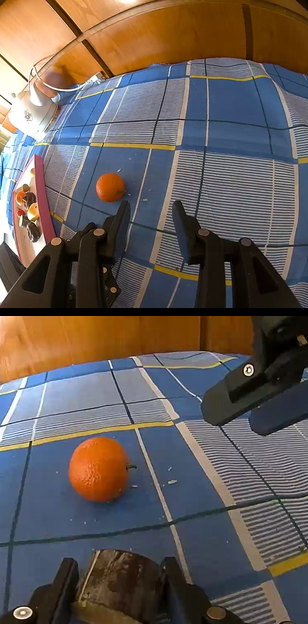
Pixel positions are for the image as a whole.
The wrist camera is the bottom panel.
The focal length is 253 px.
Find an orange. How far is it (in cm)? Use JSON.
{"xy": [98, 468], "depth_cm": 13.8}
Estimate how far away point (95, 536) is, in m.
0.141
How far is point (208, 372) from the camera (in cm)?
30.7
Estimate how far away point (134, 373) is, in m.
0.308
